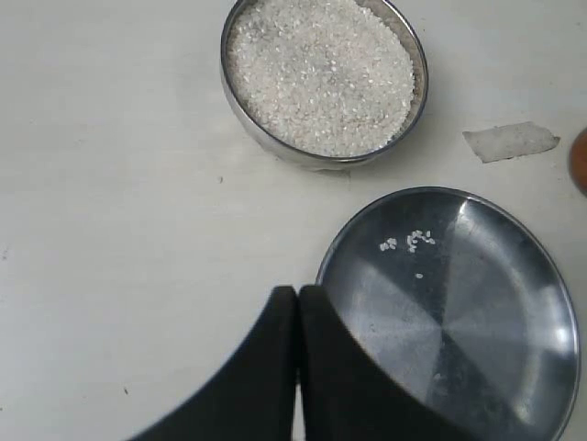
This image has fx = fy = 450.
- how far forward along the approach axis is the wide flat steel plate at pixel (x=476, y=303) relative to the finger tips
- 18.5 centimetres.
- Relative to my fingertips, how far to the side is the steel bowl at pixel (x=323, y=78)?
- Right by 1.9 centimetres.
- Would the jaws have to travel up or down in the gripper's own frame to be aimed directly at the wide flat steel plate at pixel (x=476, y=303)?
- Down.
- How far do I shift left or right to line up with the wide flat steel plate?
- Right by 13.3 centimetres.
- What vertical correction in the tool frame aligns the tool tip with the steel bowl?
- Up by 4.3 centimetres.
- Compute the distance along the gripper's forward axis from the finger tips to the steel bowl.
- 20.2 centimetres.
